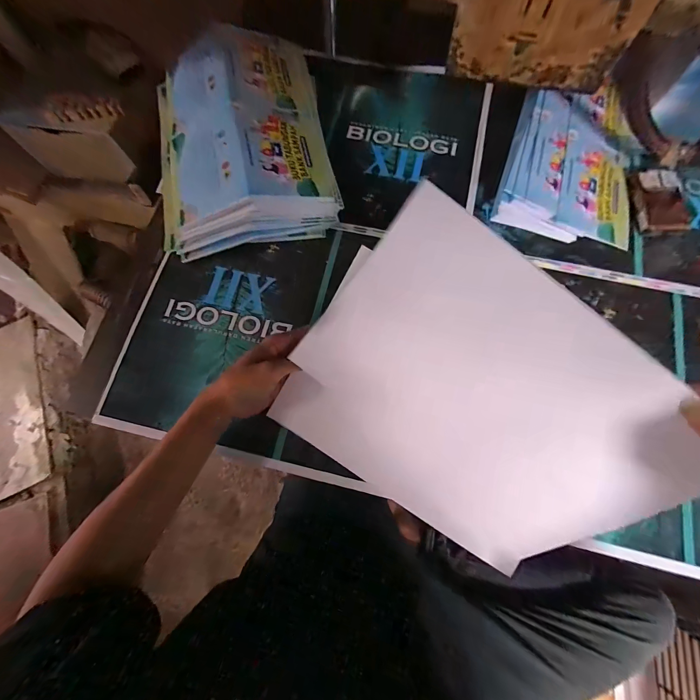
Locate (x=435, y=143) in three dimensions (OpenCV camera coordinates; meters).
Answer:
(0.128, -0.308, 0.459)

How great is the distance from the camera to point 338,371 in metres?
0.337

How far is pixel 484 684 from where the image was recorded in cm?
38.2

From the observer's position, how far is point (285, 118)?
0.429 metres

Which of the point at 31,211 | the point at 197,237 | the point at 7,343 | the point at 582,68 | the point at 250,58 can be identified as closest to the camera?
the point at 582,68

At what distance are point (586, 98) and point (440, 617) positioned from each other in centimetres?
75.4

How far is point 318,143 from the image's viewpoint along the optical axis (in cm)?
43.7

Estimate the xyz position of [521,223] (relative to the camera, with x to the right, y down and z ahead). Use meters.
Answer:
(0.227, -0.167, 0.407)

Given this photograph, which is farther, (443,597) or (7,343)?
(7,343)

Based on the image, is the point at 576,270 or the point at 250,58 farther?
the point at 250,58

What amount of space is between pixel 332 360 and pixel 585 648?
1.614ft

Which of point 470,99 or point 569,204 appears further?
point 470,99

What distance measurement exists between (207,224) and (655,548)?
2.016 ft

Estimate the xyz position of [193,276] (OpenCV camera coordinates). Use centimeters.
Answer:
(-20.5, -9.7, 40.5)

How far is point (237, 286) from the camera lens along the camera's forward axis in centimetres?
40.4

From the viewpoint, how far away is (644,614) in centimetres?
41.1

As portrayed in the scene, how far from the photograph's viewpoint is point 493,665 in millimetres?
392

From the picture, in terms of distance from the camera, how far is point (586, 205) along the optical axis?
0.405 meters

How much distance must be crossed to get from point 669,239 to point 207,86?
0.656 metres

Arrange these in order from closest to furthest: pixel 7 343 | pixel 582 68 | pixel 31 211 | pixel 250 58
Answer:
1. pixel 582 68
2. pixel 250 58
3. pixel 31 211
4. pixel 7 343

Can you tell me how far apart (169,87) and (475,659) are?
2.968 feet

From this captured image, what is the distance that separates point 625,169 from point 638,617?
610 mm

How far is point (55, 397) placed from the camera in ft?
3.278
